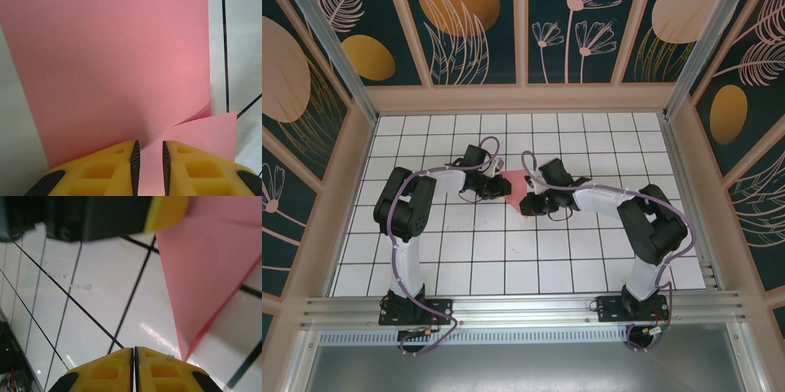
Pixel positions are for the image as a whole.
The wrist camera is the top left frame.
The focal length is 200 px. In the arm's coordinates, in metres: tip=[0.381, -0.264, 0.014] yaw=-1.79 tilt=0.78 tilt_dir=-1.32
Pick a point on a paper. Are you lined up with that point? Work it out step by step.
Paper: pixel (113, 55)
Where the gripper would land if lowered vertically: (142, 144)
Offset right in the image ~ -0.015 m
Offset up in the image ~ 0.045 m
Image right, in the arm's axes = (cos(yaw), sin(yaw)) = (cos(-1.79), sin(-1.79)) = (-0.217, -0.976)
Image up, in the arm's axes = (-sin(yaw), cos(yaw)) = (0.976, -0.217)
Move = offset right * image right + offset up * image up = -0.015 * (-0.217, -0.976) + 0.045 * (0.976, -0.217) = (0.047, 0.005) m
New position = tip + move = (0.381, -0.264) + (0.047, 0.005) = (0.428, -0.259) m
Distance to move = sqrt(0.047**2 + 0.005**2) = 0.047 m
Lined up (within 0.02 m)? 0.047 >= 0.02, so no
